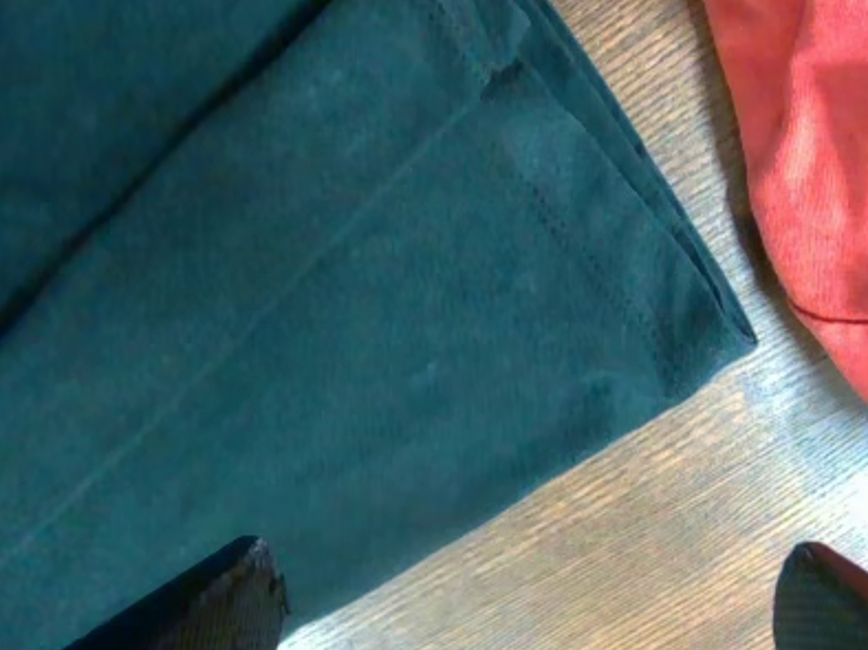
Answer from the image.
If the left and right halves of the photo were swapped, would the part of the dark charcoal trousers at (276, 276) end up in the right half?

yes

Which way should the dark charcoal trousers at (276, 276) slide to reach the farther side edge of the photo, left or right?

right

